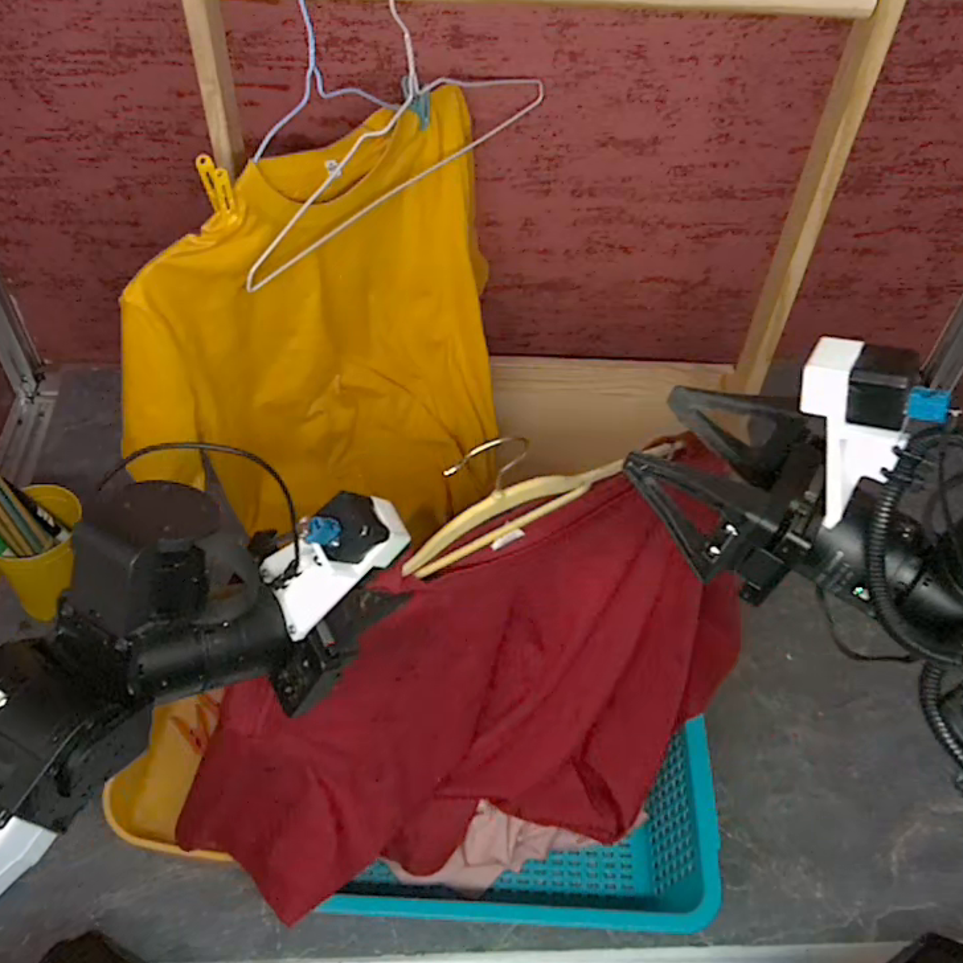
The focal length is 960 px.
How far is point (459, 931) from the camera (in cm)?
81.0
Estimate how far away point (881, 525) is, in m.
0.496
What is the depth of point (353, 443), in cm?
104.1
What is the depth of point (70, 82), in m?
0.962
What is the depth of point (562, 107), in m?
0.963
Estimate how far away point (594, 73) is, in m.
0.945
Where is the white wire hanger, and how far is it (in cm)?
(454, 154), 91.7 cm
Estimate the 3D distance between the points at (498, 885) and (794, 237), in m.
0.634
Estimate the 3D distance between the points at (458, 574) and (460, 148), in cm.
46.2
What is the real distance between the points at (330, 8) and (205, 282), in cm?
32.2
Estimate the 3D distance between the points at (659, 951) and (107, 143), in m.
0.949
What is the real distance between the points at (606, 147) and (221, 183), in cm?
45.9
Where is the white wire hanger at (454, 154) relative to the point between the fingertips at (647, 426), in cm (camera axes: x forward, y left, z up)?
37.0, 10.6, 27.5
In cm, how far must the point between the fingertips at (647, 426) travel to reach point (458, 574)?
17.6
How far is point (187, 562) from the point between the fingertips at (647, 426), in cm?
26.4
